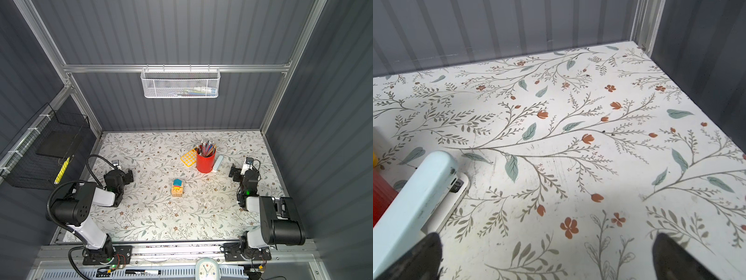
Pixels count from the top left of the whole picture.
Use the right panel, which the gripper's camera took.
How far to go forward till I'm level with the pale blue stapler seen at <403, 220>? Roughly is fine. 57 millimeters.
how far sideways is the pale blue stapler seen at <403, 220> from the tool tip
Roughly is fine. Left: 112 millimeters.
